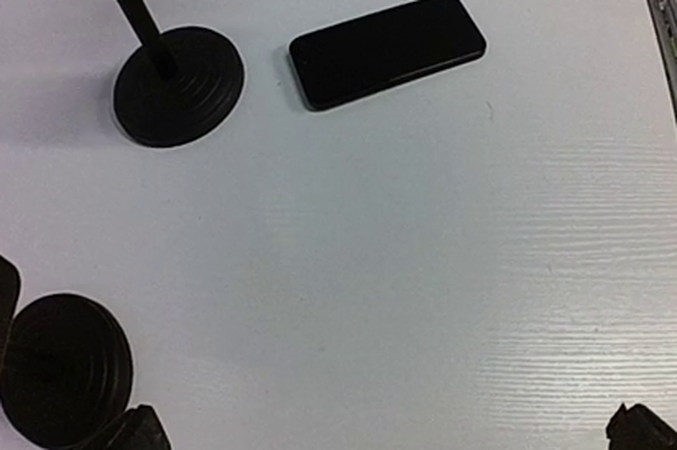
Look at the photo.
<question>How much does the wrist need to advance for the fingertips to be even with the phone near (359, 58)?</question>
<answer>14.1 in</answer>
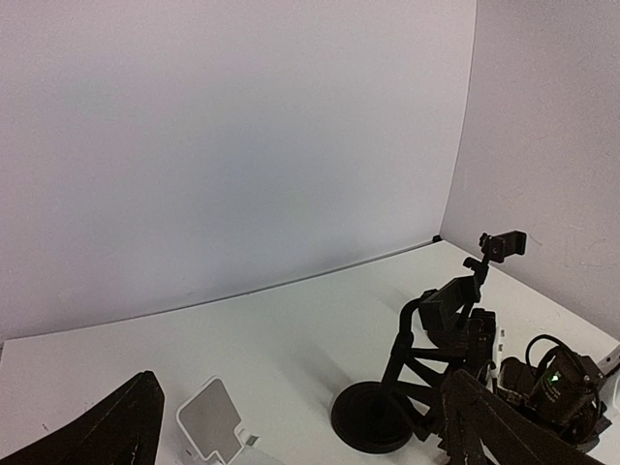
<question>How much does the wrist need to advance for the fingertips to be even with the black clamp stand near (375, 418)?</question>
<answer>6.5 in</answer>
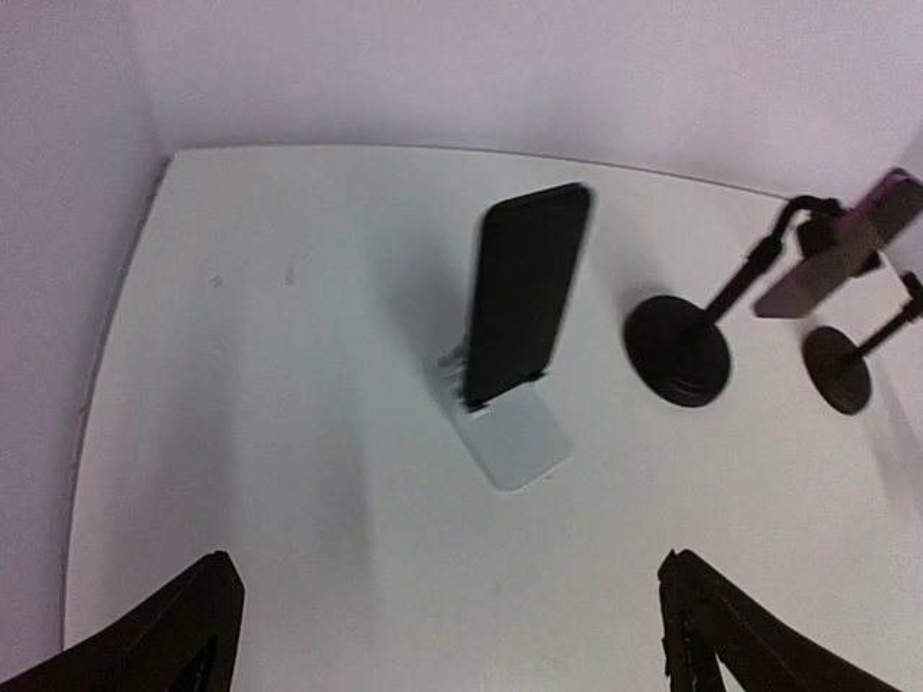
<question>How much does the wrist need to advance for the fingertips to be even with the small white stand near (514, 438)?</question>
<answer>8.7 in</answer>
